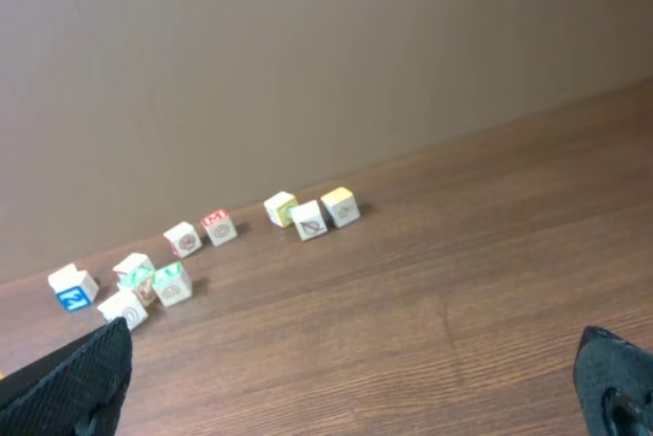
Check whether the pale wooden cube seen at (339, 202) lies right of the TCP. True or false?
false
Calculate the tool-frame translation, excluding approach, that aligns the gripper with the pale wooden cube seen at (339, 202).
left by 1.8 centimeters, then down by 16.6 centimeters
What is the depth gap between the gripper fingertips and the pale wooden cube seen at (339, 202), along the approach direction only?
around 38.6 centimeters
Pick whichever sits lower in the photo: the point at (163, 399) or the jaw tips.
the point at (163, 399)
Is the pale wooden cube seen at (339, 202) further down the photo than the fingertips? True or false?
false
